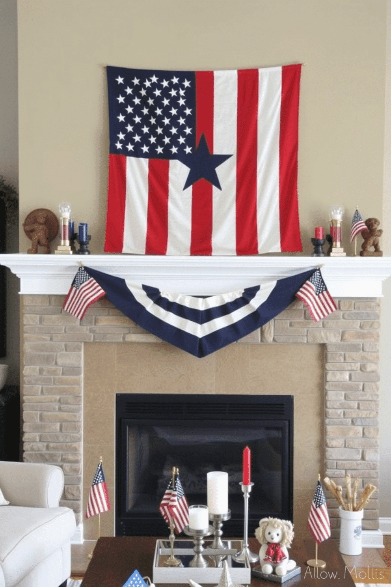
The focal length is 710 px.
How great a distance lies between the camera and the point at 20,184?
4152mm

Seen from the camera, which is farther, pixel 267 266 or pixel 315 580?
pixel 267 266

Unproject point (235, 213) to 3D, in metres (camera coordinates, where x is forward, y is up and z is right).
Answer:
(4.12, 0.46, 0.23)

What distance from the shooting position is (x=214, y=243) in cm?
412

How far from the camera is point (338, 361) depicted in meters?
4.12

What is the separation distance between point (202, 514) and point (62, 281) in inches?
74.4

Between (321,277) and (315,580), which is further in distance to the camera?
(321,277)

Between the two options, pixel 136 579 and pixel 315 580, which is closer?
pixel 136 579

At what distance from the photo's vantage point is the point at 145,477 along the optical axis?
4270mm

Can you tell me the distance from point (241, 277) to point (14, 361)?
1.71m

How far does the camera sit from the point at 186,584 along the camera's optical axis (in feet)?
8.70

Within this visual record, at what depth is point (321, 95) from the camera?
410cm

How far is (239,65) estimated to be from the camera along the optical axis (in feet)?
13.5

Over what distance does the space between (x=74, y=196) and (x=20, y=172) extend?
34 cm

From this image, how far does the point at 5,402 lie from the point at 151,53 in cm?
220

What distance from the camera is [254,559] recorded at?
282cm

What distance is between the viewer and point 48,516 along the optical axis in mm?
3324

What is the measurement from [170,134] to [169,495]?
209cm

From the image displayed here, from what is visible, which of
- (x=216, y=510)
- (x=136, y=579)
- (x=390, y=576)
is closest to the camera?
(x=136, y=579)

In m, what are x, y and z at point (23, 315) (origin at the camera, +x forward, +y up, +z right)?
(4.25, -0.13, -1.03)

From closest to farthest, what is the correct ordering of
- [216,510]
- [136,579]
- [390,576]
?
1. [136,579]
2. [216,510]
3. [390,576]

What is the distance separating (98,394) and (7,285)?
3.57 ft

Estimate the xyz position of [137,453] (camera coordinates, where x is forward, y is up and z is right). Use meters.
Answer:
(4.27, -0.96, -0.35)
